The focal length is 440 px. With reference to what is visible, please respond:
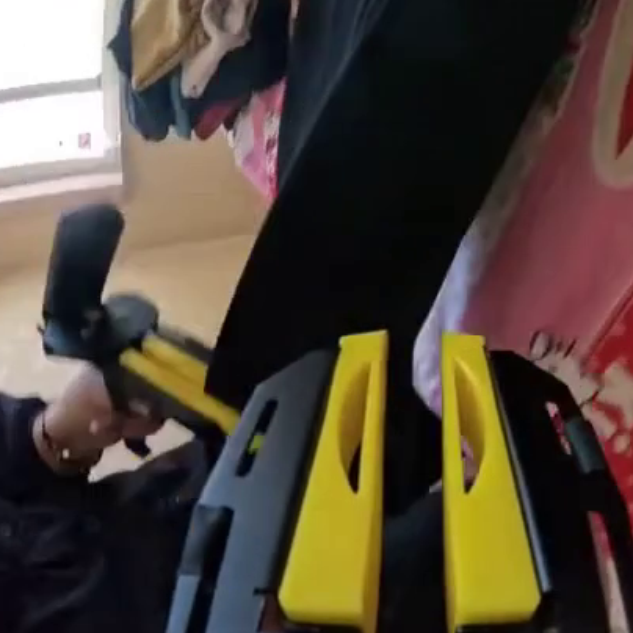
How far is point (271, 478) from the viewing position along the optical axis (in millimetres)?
79

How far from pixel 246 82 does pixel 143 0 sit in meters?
0.226

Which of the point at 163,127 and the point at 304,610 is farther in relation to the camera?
the point at 163,127

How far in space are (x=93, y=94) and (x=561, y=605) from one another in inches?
72.76

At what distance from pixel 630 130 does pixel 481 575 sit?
22.3cm

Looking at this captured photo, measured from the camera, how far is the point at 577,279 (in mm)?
216

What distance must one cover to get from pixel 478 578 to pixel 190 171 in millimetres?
1755

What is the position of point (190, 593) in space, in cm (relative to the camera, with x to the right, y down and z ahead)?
(-2.2, 4.4, 6.2)

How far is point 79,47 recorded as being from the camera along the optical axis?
132.0cm

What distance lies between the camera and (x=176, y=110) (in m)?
0.765

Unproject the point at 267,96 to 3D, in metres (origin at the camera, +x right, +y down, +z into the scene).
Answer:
(-0.092, -0.360, 0.686)

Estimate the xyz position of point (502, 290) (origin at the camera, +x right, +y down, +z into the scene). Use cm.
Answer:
(12.1, -1.9, 27.2)

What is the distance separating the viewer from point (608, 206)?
193 mm

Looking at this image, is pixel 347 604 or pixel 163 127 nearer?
pixel 347 604

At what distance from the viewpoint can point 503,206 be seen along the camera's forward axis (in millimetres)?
266

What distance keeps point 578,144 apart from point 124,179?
165.7 cm

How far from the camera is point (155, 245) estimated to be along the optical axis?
1.748 metres

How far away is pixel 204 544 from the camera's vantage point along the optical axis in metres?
0.070

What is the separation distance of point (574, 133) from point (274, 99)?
0.544 metres

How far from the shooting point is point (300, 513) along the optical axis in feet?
0.238
